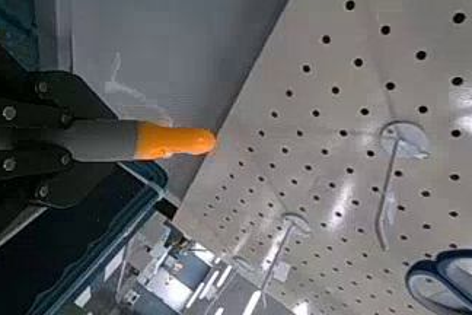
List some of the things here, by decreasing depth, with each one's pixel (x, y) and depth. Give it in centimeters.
- metal pegboard hook: [296, 223], 37.1 cm
- metal pegboard hook: [398, 139], 24.6 cm

